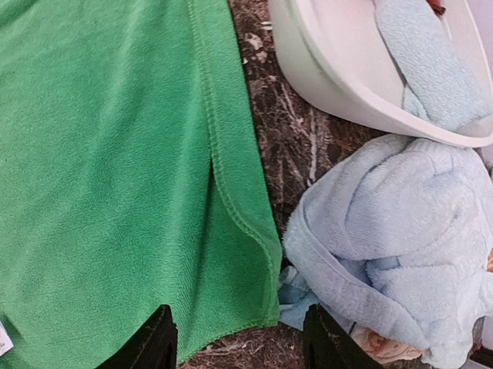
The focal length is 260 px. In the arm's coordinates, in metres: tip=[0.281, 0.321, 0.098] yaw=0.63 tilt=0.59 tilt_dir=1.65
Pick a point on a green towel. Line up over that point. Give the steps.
Green towel: pixel (135, 209)
Where the gripper would land: (202, 269)
Offset right in the picture ≈ -0.042 m
Offset up in the picture ≈ 0.041 m
Picture right, in the arm's axes = (cos(yaw), sin(yaw)) = (cos(0.63), sin(0.63)) = (0.808, 0.589)
Picture up, in the arm's axes = (-sin(yaw), cos(yaw)) = (-0.589, 0.808)
Move = offset right * picture right + offset up * picture up = -0.042 * (0.808, 0.589) + 0.041 * (-0.589, 0.808) = (-0.058, 0.008) m
Target = tip + move = (0.281, 0.321) + (-0.058, 0.008) = (0.223, 0.329) m
Distance to move = sqrt((-0.058)^2 + 0.008^2) = 0.059 m
Lined up before moving (within 0.02 m)? 0.059 >= 0.02, so no
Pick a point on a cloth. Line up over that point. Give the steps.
Cloth: pixel (403, 211)
Where the gripper would land: (202, 269)
Offset right in the picture ≈ 0.146 m
Offset up in the picture ≈ 0.034 m
Picture right, in the arm's axes = (cos(yaw), sin(yaw)) = (cos(0.63), sin(0.63)) = (0.808, 0.589)
Picture up, in the arm's axes = (-sin(yaw), cos(yaw)) = (-0.589, 0.808)
Move = offset right * picture right + offset up * picture up = 0.146 * (0.808, 0.589) + 0.034 * (-0.589, 0.808) = (0.098, 0.113) m
Target = tip + move = (0.281, 0.321) + (0.098, 0.113) = (0.379, 0.434) m
Distance to move = sqrt(0.098^2 + 0.113^2) = 0.150 m
Lined up before moving (within 0.02 m)? 0.150 >= 0.02, so no
